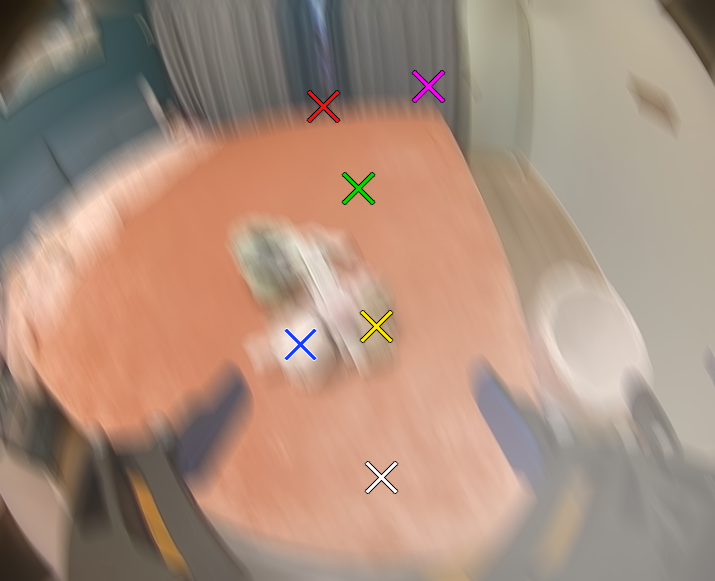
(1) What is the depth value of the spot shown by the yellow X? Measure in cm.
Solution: 36.8 cm, roughly.
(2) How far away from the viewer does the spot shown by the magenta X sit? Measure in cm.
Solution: Depth: 151.2 cm.
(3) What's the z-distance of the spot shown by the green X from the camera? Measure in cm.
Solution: The spot shown by the green X sits about 69.8 cm away.
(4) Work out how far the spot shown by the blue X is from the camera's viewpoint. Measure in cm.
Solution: 34.3 cm.
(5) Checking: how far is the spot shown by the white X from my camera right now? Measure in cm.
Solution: Estimated at 27.1 cm.
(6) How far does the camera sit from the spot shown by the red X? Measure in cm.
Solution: Maybe 170.3 cm.
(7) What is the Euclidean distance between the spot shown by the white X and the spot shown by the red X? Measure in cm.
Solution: 215.7 cm or so.
